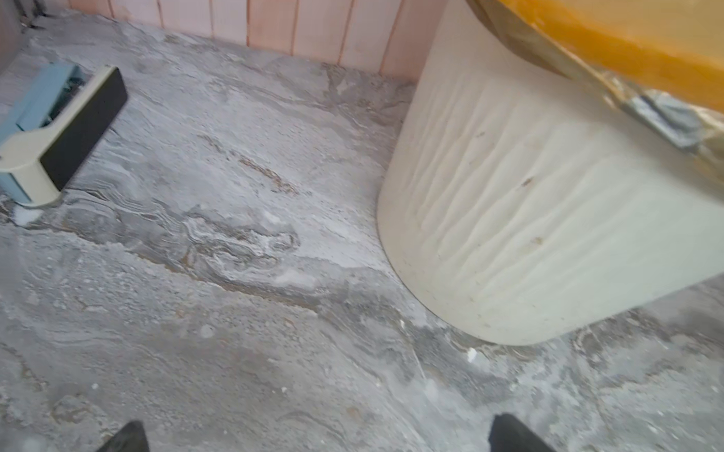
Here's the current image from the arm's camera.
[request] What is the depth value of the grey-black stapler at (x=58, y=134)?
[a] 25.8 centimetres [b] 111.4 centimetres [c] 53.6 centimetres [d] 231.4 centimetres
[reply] [a] 25.8 centimetres
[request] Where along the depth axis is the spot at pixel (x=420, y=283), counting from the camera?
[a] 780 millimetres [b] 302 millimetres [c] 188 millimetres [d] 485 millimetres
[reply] [b] 302 millimetres
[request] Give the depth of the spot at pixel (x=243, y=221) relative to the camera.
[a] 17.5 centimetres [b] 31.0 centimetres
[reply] [b] 31.0 centimetres
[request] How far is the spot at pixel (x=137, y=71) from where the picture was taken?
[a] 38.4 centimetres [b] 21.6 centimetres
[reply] [a] 38.4 centimetres
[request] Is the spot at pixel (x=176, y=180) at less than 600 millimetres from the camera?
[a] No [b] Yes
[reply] [b] Yes
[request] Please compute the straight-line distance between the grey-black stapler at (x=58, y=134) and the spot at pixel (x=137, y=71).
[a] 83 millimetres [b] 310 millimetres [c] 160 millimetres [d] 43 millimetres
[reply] [c] 160 millimetres
